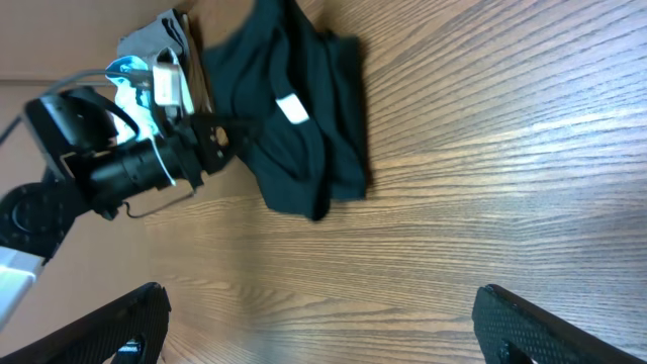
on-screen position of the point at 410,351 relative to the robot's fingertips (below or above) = Below.
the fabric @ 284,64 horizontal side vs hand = Left.
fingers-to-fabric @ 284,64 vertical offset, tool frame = Up 3.9 cm.
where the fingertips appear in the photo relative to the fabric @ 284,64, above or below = Below.
